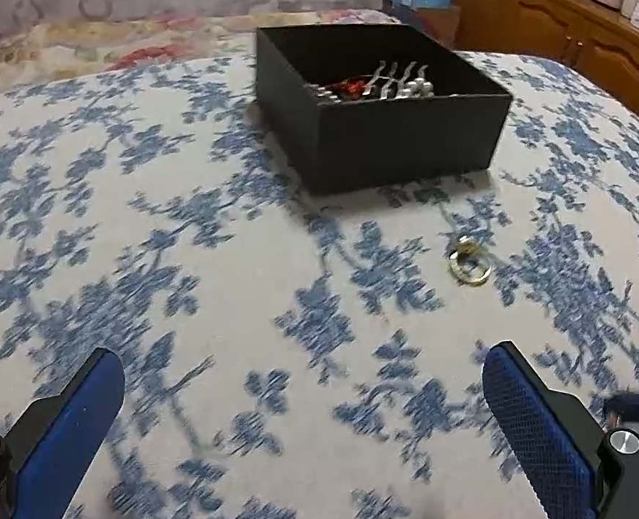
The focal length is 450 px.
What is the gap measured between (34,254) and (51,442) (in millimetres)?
161

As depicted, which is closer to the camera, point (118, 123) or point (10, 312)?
point (10, 312)

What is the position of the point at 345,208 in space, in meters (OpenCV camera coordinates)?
(0.014, -0.027, 0.240)

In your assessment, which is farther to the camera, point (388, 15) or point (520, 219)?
point (388, 15)

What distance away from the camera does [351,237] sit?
0.225 meters

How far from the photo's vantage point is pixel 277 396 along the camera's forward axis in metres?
0.163

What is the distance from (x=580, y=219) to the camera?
255 millimetres

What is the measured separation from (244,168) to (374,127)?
0.083 m

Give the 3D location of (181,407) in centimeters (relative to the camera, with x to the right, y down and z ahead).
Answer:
(-5.0, 5.5, 15.4)

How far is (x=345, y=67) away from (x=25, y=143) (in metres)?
0.247

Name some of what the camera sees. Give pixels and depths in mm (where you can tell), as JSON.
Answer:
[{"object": "black box", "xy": [399, 135], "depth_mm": 231}, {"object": "gold ring", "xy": [468, 261]}]

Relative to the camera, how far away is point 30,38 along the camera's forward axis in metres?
0.988

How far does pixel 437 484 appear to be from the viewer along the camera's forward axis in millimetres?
142

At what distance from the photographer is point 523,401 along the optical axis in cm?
9.1

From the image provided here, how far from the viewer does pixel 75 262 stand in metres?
0.196

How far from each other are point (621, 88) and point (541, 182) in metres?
1.293

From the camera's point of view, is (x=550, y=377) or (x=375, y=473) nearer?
(x=375, y=473)

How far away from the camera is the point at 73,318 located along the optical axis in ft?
0.570
